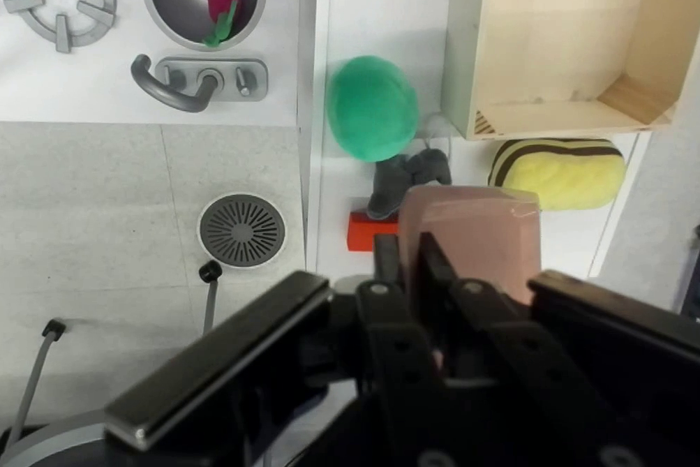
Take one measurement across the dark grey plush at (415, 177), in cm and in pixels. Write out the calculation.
Real size ≈ 6.1 cm
Endpoints: (371, 193), (449, 165)
Apparent size = sqrt((449 - 371)^2 + (193 - 165)^2) = 83 px
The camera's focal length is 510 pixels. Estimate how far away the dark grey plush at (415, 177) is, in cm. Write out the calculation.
Distance = focal length * real size / apparent size = 510 * 6.1 / 83 = 37.5 cm
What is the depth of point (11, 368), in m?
1.630
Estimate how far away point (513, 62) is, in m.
0.361
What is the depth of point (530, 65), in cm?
36.3
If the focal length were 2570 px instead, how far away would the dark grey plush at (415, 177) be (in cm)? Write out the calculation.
Distance = focal length * real size / apparent size = 2570 * 6.1 / 83 = 188.9 cm
